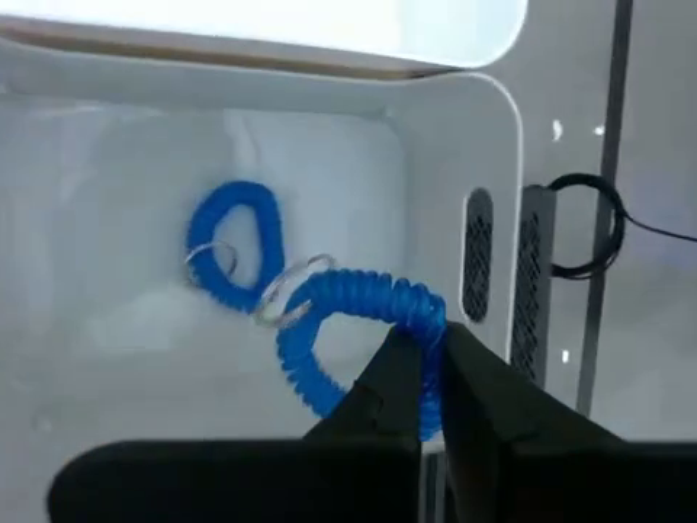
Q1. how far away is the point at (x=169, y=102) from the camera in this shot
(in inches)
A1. Approx. 7 inches.

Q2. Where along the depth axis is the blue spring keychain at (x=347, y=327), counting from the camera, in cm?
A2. Approx. 24 centimeters.

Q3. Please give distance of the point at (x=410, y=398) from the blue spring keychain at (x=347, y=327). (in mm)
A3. Approx. 168 millimeters.

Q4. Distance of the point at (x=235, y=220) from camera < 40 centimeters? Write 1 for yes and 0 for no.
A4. 1

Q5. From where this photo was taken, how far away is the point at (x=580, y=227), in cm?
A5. Approx. 29 centimeters.

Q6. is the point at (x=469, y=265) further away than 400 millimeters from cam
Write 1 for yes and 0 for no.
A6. 0

